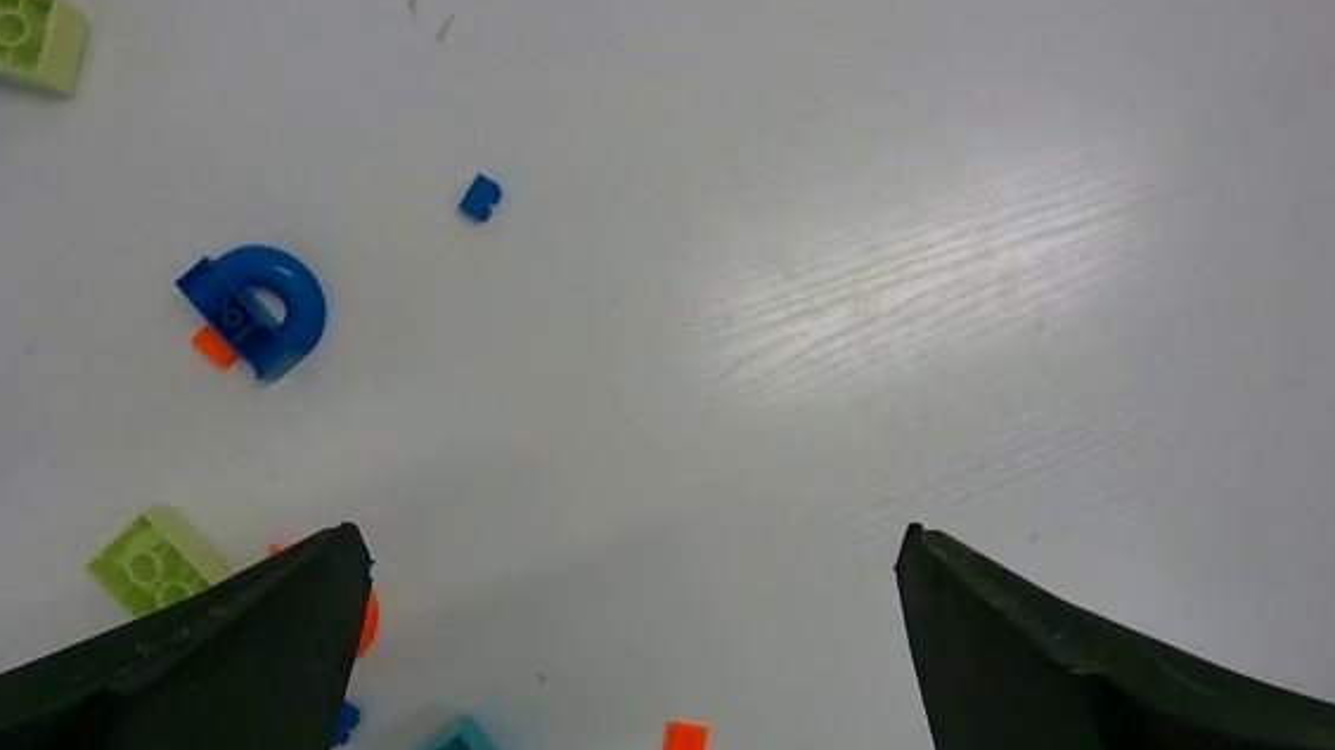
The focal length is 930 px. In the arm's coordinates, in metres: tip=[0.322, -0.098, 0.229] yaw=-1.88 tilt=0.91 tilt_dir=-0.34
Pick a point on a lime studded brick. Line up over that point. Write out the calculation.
Lime studded brick: pixel (8, 29)
Going straight down, the gripper lands at: (636, 499)
Error right in the image: about -0.232 m
Error up in the image: about 0.179 m
Image right, in the arm's axes = (cos(yaw), sin(yaw)) = (cos(-1.88), sin(-1.88)) = (-0.304, -0.953)
Image up, in the arm's axes = (-sin(yaw), cos(yaw)) = (0.953, -0.304)
Move = error right * image right + error up * image up = -0.232 * (-0.304, -0.953) + 0.179 * (0.953, -0.304) = (0.241, 0.167) m
Target = tip + move = (0.322, -0.098) + (0.241, 0.167) = (0.563, 0.069) m
Distance to move = sqrt(0.241^2 + 0.167^2) = 0.293 m
Lined up already (within 0.02 m)? 0.293 >= 0.02, so no
